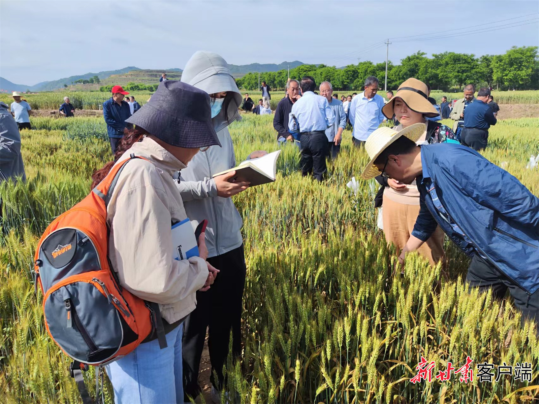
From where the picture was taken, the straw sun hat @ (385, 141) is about 2.36m away.
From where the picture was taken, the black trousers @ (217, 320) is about 2.29m away.
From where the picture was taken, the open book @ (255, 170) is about 1.99m away.
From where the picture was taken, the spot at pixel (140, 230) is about 1.41m away.
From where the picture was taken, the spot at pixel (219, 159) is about 2.21m away.
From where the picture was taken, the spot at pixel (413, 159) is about 2.31m away.
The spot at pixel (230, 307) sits 2.27m from the camera.
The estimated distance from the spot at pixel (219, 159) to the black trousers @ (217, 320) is 0.76m.
